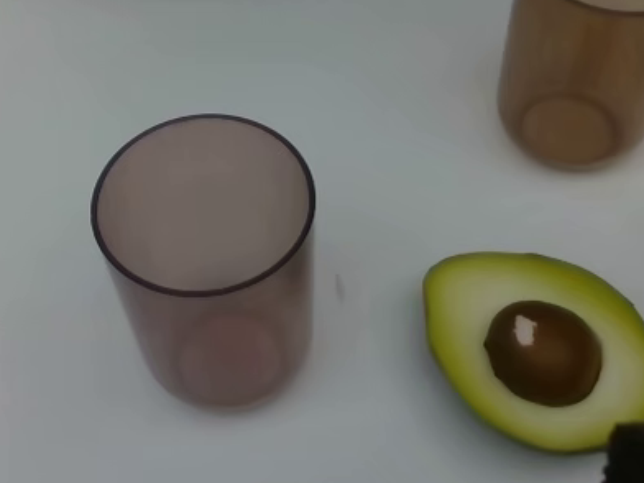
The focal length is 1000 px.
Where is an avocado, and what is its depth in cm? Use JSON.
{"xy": [542, 347], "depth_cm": 34.1}
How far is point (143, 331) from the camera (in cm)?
34.2
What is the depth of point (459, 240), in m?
0.422
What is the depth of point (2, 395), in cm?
39.3
